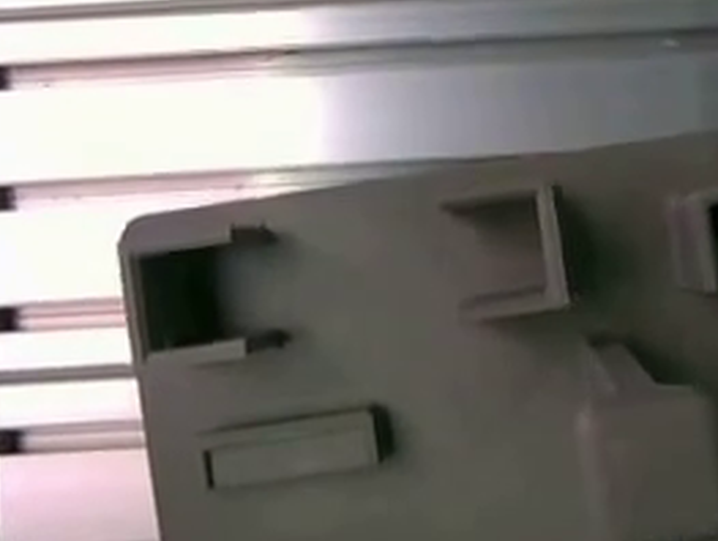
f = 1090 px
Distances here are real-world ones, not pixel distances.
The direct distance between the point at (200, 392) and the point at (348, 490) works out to 0.056 m.
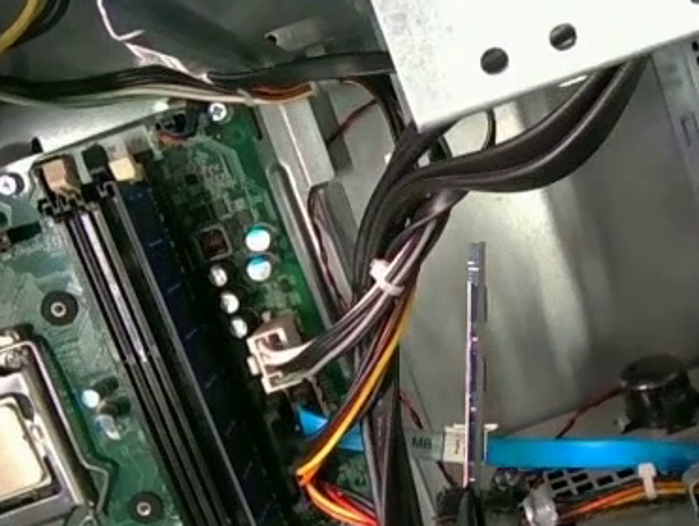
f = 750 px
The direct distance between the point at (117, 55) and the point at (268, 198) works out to 0.068 m.
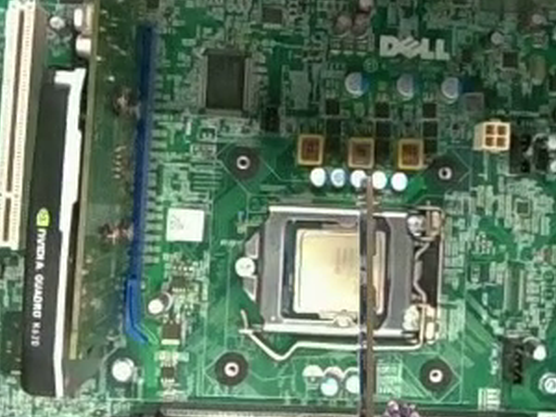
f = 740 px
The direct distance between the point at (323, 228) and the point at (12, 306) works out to 0.115 m.
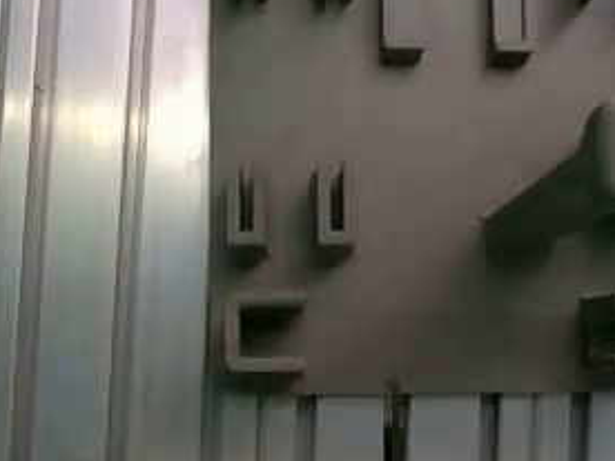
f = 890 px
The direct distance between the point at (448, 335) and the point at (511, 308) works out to 0.029 m.
